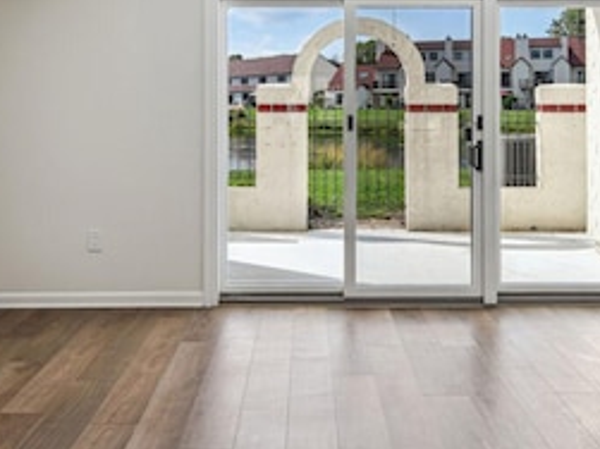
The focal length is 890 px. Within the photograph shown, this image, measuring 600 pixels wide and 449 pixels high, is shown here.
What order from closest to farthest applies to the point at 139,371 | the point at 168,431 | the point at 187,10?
1. the point at 168,431
2. the point at 139,371
3. the point at 187,10

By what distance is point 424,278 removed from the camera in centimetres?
581

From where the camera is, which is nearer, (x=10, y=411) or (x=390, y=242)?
(x=10, y=411)

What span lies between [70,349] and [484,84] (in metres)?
2.87

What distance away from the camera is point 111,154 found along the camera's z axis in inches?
227

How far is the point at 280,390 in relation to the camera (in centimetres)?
414

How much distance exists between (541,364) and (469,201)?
5.05 ft

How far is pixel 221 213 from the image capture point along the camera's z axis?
5.81 meters

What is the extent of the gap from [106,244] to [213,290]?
0.72m

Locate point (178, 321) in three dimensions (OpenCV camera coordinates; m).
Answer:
(-0.69, 0.55, 5.51)

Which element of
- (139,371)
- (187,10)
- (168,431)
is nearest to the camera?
(168,431)

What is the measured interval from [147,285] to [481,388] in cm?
254

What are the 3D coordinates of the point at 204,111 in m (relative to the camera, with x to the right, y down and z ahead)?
(-0.59, -0.72, 5.68)

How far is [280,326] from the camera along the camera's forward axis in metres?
5.32

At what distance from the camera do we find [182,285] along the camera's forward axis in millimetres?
5859

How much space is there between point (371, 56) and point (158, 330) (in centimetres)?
212

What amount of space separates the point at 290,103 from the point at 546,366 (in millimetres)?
2656

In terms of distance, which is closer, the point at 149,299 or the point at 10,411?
the point at 10,411

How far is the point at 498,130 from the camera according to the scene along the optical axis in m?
5.62

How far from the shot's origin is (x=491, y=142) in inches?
221

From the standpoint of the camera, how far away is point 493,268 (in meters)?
5.69

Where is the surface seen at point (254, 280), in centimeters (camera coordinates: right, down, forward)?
(-29, 36, 619)

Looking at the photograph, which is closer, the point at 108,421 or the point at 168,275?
the point at 108,421
